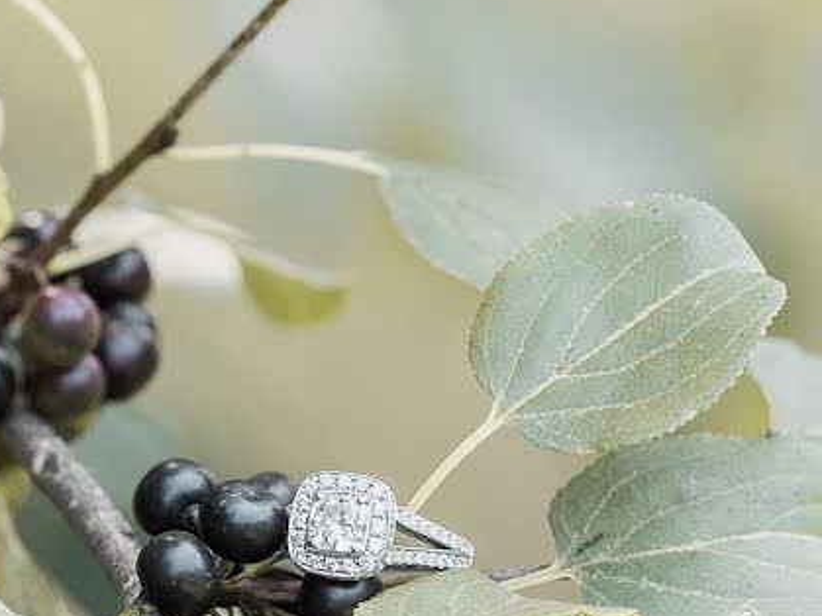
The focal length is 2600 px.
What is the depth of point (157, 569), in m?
0.234
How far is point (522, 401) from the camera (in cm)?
25.4
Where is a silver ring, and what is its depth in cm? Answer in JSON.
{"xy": [363, 530], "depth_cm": 24.3}
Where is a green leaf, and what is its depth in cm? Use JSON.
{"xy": [622, 324], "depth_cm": 25.0}
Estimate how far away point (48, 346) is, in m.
0.292
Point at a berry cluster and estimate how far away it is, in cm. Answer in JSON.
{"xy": [250, 605], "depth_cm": 24.3}
